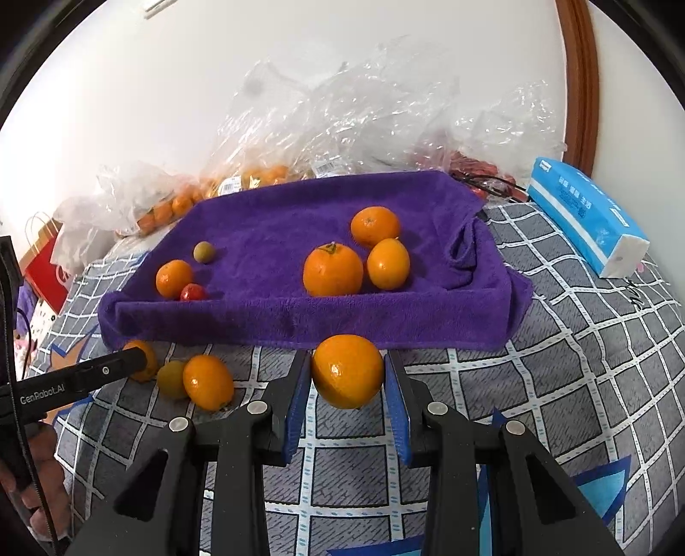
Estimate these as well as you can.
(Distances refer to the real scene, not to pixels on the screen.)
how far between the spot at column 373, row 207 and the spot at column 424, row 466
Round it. 0.19 meters
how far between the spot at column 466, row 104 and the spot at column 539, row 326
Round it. 0.40 meters
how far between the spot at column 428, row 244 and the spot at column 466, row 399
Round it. 0.14 meters
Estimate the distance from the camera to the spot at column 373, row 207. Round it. 0.21 meters
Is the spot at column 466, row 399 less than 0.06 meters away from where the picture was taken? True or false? false
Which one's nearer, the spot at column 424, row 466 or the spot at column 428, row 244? the spot at column 424, row 466
